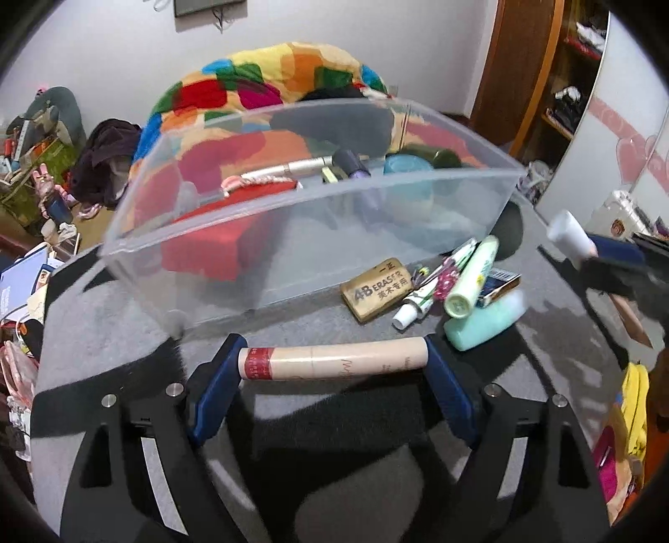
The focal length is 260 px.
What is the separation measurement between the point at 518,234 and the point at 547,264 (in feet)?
0.14

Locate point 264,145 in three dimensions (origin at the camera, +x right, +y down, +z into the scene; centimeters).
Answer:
(-6.6, -11.8, 21.6)

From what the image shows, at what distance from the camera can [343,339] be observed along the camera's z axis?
0.14 meters

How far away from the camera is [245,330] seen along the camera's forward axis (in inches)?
5.43

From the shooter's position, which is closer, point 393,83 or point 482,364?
point 482,364

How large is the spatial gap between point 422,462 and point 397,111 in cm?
29.9

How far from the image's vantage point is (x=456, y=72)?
152.1 cm

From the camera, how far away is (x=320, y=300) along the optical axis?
153 mm

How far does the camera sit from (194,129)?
0.18 m

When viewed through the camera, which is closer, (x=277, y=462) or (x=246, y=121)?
(x=277, y=462)

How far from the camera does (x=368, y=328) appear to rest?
0.467 feet

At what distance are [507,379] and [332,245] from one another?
0.427 feet

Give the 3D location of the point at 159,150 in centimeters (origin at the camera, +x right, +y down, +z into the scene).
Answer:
(-13.5, -9.2, 14.8)

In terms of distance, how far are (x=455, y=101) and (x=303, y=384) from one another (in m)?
2.58

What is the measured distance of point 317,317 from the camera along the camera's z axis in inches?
5.75

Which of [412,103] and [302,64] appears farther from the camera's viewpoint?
[302,64]

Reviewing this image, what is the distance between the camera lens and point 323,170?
20.2 cm
